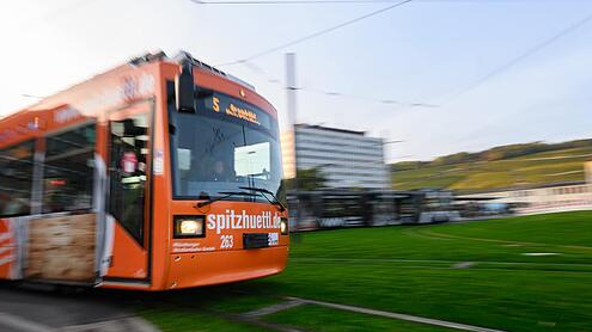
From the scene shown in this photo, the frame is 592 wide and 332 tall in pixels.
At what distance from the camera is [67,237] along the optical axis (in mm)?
6407

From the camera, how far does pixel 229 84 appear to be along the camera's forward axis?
6.76m

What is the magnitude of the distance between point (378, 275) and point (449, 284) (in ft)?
5.53

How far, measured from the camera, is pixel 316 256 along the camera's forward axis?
13503mm

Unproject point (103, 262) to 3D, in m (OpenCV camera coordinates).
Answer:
(-2.49, 1.25, 5.79)

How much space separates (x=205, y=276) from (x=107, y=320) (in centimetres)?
136

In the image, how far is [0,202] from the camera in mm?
8480

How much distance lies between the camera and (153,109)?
5755 mm

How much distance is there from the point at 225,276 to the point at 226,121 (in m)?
2.18

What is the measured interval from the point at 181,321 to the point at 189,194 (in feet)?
5.13

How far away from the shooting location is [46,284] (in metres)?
7.28

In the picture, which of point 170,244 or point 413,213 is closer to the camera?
point 170,244

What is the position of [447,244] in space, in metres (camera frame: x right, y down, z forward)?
(5.06, 2.62, 14.90)

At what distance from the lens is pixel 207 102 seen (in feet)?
20.6

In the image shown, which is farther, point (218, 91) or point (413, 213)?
point (413, 213)

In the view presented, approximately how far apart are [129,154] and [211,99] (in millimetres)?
1337

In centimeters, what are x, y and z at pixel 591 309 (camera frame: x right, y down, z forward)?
(342, 167, 515)

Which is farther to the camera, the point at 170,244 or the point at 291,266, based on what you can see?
the point at 291,266

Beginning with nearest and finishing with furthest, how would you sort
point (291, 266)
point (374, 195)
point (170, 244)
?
point (170, 244) < point (291, 266) < point (374, 195)

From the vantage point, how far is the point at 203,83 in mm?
6375

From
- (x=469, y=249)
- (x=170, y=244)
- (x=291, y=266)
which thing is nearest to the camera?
(x=170, y=244)

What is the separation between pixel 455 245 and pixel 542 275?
6.70 metres

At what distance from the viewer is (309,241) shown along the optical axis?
20444 mm
